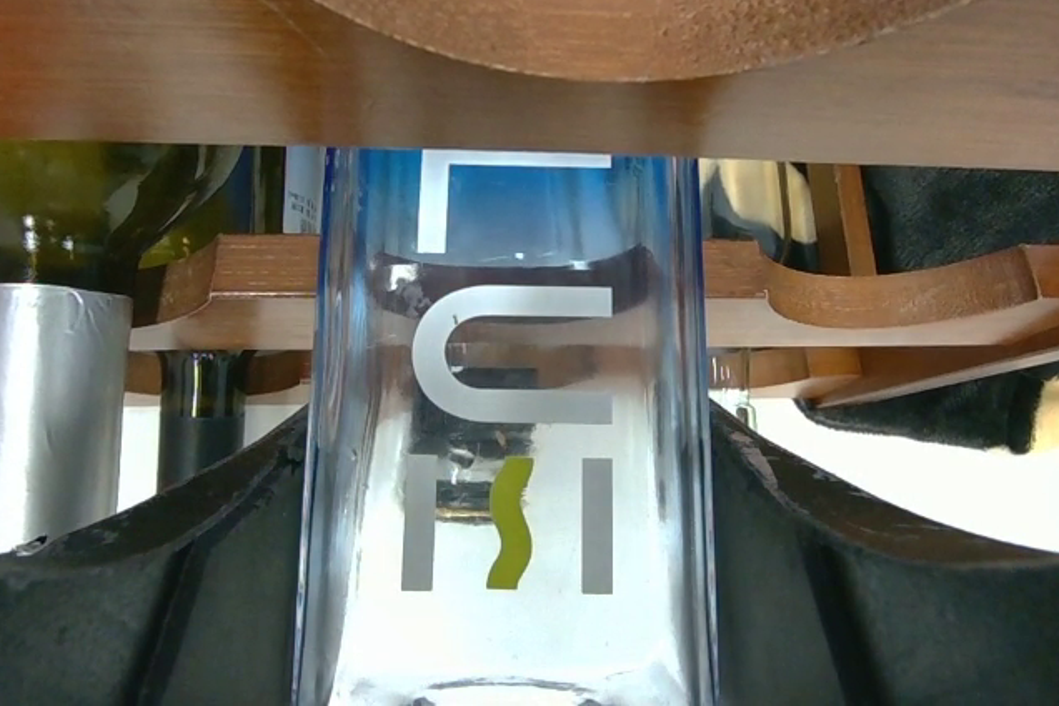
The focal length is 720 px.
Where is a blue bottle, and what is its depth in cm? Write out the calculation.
Position in the image: (507, 522)
Endpoints: (312, 427), (703, 427)
Apparent size = 703 − 312 = 391 px
Actual size ≈ 5.7 cm
Distance = focal length × actual size ÷ apparent size = 720 × 5.7 ÷ 391 = 10.5 cm
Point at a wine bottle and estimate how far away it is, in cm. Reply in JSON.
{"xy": [60, 207], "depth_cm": 13.8}
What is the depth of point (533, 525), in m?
0.10
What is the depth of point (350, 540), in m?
0.10
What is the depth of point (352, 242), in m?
0.11
